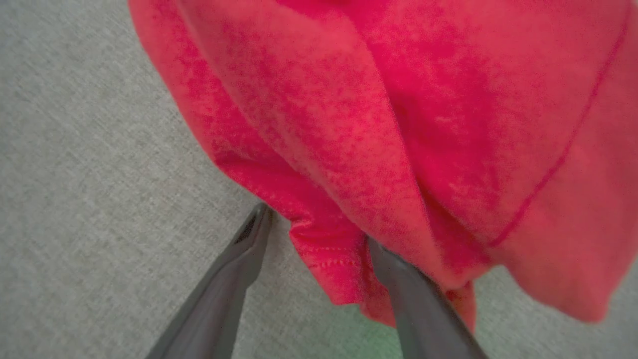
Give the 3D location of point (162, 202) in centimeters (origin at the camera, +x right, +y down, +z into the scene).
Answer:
(-5.7, 0.2, 8.7)

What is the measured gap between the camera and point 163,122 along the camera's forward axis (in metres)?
0.091

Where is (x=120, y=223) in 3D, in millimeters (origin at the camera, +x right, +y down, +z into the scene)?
(-70, 9, 84)

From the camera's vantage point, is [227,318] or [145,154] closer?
[227,318]

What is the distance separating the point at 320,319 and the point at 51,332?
93 millimetres

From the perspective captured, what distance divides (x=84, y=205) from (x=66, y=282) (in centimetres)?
2.7

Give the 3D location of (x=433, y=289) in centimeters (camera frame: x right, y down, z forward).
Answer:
(3.2, 2.6, 7.0)

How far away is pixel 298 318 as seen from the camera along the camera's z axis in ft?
0.292

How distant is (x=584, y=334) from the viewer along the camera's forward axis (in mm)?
93

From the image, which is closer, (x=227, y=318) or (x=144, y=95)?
(x=227, y=318)

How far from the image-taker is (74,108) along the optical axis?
89 millimetres

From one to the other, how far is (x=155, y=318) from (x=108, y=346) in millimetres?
18

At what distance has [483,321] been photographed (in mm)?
91

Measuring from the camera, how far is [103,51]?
9.4 centimetres

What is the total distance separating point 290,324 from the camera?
0.088 meters

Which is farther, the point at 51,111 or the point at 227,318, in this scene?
the point at 51,111

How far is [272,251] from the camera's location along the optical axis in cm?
9.3

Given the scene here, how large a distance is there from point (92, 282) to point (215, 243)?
0.043m

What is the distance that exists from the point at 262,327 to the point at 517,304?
9.8cm

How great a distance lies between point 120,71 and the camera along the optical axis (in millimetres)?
93
